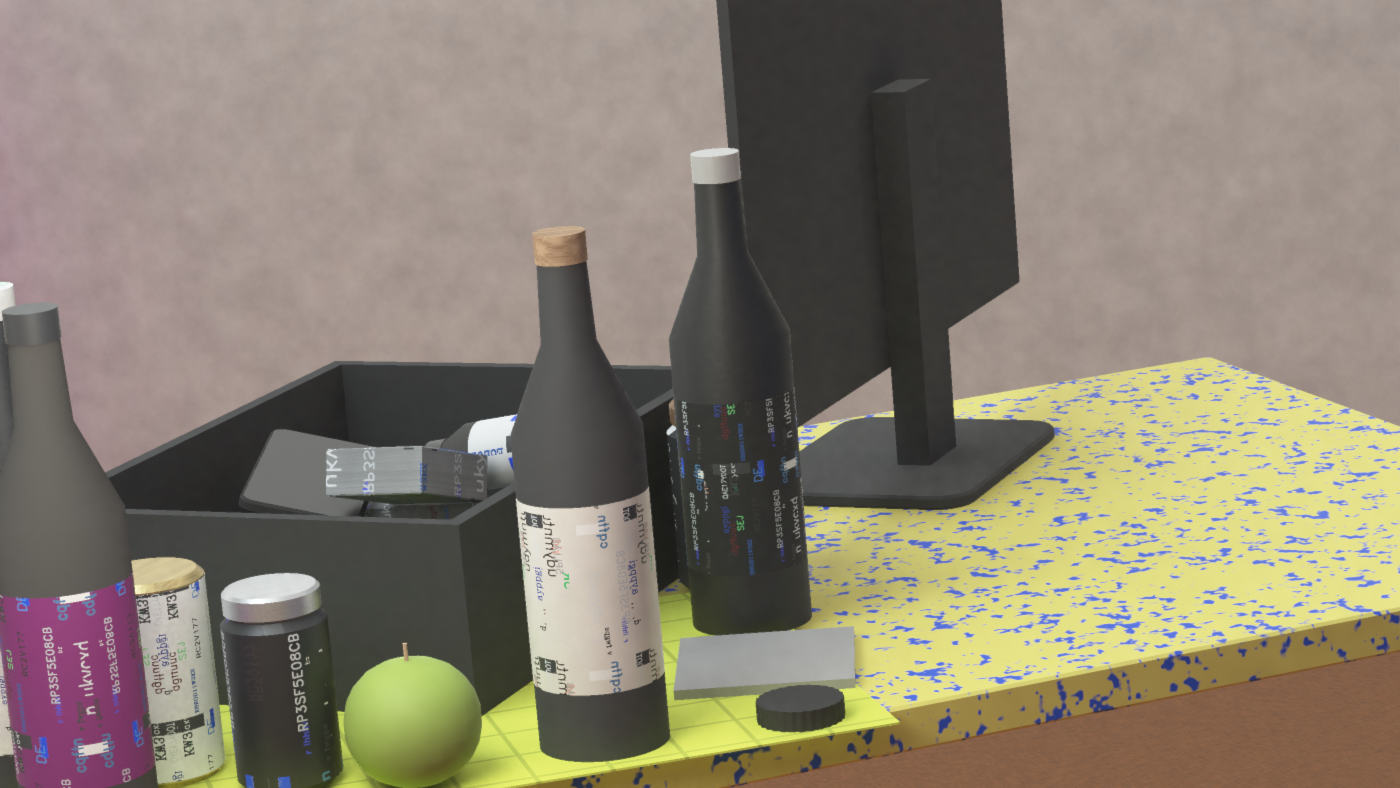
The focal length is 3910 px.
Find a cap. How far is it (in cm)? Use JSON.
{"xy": [800, 708], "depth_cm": 225.2}
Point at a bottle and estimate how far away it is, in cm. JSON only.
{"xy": [585, 531], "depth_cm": 219.5}
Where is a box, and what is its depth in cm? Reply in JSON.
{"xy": [406, 475], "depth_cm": 244.5}
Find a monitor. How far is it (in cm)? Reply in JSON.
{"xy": [879, 226], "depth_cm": 276.5}
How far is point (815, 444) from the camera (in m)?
2.880
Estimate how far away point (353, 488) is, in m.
2.462
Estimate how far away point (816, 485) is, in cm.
276.2
